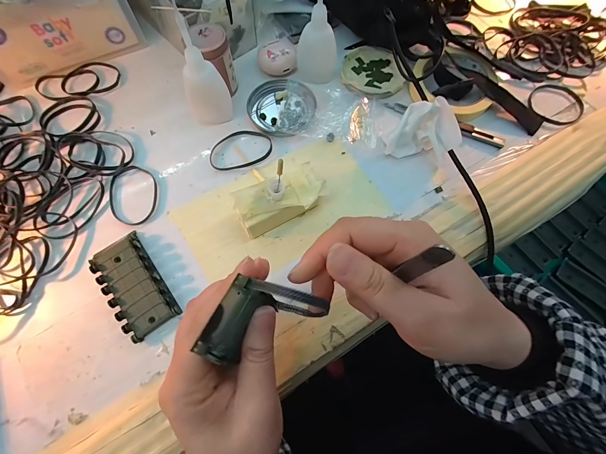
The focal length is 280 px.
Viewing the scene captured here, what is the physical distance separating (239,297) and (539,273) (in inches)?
22.54

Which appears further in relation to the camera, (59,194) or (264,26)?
(264,26)

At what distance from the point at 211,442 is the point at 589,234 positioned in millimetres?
687

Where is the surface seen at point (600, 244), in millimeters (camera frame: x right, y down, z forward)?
(542, 32, 510)

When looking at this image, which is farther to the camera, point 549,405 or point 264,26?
point 264,26

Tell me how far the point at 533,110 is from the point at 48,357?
55.6 centimetres

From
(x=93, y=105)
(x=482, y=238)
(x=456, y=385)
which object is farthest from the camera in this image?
(x=93, y=105)

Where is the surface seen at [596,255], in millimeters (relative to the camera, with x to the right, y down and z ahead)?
(529, 51, 505)

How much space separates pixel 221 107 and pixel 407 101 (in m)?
0.218

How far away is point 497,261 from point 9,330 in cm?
59.5

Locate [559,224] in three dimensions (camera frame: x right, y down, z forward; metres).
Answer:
(0.479, -0.004, 0.523)

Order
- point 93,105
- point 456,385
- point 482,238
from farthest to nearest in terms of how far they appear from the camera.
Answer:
point 93,105 → point 482,238 → point 456,385

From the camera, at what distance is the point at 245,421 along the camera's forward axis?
0.149 m

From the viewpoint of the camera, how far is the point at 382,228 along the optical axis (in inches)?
6.05

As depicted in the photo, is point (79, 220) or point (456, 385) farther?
point (79, 220)

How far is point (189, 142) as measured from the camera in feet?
1.036

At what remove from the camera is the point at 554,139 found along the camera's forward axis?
31.4cm

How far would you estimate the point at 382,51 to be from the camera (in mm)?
361

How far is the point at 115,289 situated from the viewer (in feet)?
0.810

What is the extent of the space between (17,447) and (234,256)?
216 mm

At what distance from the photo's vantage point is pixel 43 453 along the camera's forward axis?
21.3 centimetres

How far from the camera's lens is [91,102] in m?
0.327

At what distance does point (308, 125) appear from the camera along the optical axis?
31.4 cm
